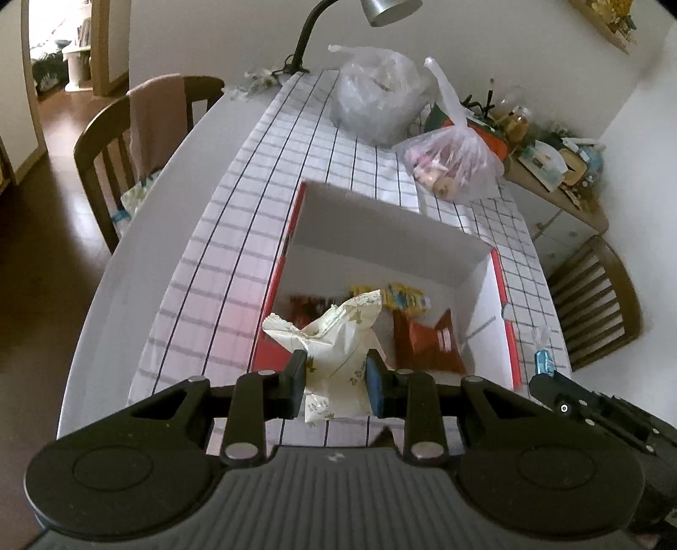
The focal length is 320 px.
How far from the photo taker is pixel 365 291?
1.379 feet

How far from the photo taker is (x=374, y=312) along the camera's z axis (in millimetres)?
152

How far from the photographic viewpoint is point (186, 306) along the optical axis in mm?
348

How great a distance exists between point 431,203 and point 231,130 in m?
0.432

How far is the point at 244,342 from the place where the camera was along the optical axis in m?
0.346

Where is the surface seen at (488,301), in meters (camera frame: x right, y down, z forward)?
(0.207, 0.026, 0.390)

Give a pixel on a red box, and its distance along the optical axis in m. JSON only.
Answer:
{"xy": [500, 296], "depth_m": 0.365}

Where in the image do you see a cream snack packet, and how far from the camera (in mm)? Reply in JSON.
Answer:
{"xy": [339, 342], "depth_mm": 143}

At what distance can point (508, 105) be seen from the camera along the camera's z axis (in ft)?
2.674

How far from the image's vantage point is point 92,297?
1.027 m

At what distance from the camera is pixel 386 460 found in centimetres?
5.7

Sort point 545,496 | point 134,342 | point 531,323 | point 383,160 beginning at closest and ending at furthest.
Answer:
point 545,496
point 134,342
point 531,323
point 383,160

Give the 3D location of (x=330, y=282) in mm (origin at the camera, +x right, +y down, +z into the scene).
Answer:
(-6, 1, 425)

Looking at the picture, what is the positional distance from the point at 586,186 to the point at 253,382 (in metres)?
1.372

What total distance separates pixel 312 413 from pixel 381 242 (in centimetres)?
31.7

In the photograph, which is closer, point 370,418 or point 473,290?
point 370,418

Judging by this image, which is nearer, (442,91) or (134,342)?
(134,342)

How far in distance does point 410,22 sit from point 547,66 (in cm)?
51.8

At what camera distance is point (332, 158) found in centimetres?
59.4
